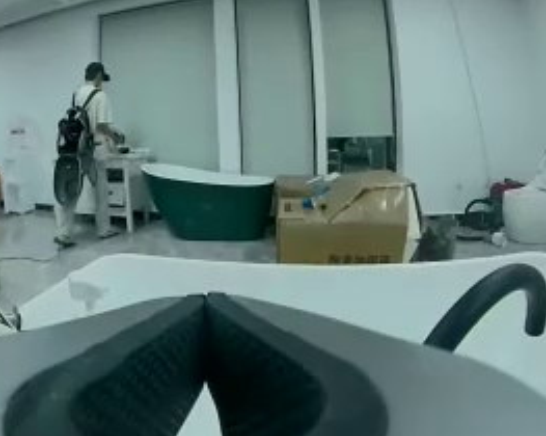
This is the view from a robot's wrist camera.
Tell me the distance from the viewpoint to pixel <158, 200>. Measure in feet. Approximately 9 feet.
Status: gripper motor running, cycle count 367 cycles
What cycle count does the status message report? 367 cycles
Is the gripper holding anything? No, nothing can be seen held between its fingers.
Can you see whether pixel <50, 71> or the green tub @ <206, 194> is farther from the camera? That would be pixel <50, 71>.
How far is pixel <493, 150> away from the green tub @ <206, 194>, in feet? Best guess: 10 feet.
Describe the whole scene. A dark gripper is in the foreground, in front of a white tub-like surface with a curved black pipe on the right. Behind it are a dark green bathtub with a white interior, a large cardboard box and some clutter on a grey floor. A person in a dark cap with a black backpack stands at a small white table on the left, near tall windows with pale blinds.
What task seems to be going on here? Possibly working at a white bathtub
